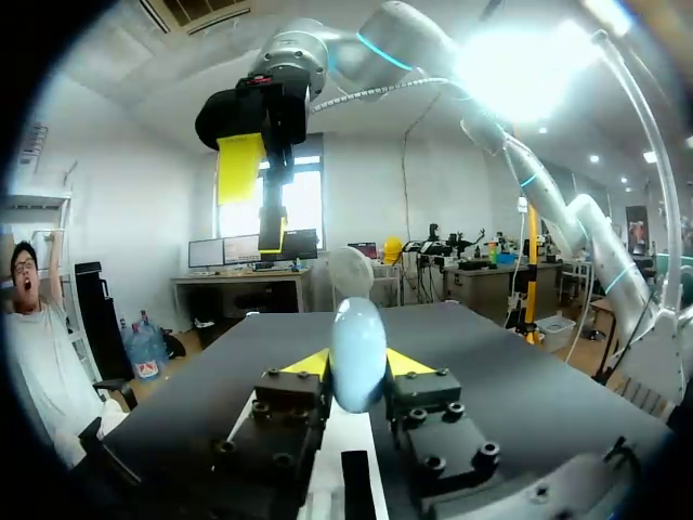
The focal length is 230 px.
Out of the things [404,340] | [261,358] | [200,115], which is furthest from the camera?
[404,340]

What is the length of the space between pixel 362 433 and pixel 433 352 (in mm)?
232

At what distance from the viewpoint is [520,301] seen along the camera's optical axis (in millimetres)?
1440

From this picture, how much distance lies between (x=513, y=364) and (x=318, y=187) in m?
2.882

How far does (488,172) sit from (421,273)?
6.119 feet

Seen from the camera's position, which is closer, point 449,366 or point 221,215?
point 449,366

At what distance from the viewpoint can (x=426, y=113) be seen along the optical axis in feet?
7.363

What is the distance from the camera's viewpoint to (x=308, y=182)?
9.240ft

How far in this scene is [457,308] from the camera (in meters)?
0.635

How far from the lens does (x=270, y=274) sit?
6.660ft

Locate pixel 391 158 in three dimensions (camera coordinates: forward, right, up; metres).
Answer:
(2.730, 0.455, 1.388)

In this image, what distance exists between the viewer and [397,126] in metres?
2.569

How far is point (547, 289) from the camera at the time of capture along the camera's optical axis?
150.7 centimetres

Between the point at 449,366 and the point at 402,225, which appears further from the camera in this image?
the point at 402,225

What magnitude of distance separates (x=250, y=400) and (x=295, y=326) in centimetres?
32.8

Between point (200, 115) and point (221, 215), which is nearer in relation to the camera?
point (200, 115)

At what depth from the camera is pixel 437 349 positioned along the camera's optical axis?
15.40 inches

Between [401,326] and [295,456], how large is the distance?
0.519 m

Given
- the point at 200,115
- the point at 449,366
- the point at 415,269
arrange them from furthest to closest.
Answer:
1. the point at 415,269
2. the point at 449,366
3. the point at 200,115

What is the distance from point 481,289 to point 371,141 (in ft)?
7.655

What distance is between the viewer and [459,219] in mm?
2724

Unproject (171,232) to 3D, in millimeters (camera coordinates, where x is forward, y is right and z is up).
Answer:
(2096, -2268, 400)

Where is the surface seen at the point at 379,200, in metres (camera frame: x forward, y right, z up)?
(2.764, 0.286, 0.799)
